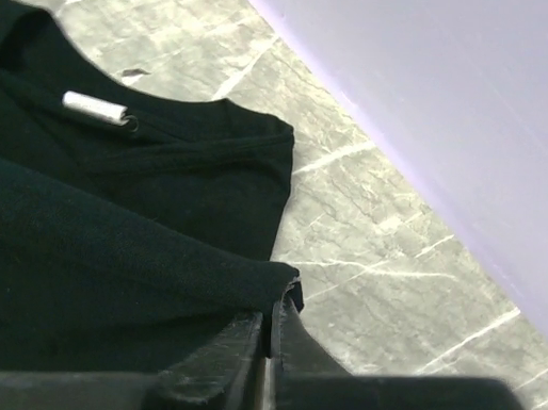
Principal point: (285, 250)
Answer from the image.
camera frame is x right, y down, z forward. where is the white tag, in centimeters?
(-9.8, -7.5, 22.6)
